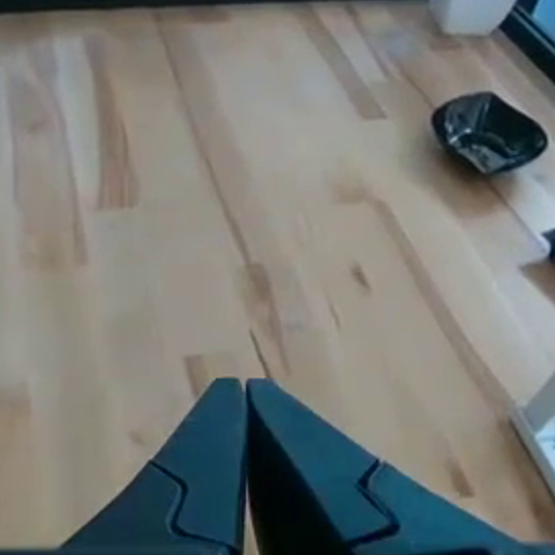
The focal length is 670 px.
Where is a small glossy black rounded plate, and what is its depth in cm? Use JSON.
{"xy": [490, 135], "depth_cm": 52.0}
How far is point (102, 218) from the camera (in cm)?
45.0
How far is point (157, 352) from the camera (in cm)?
38.1
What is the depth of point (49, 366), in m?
0.370
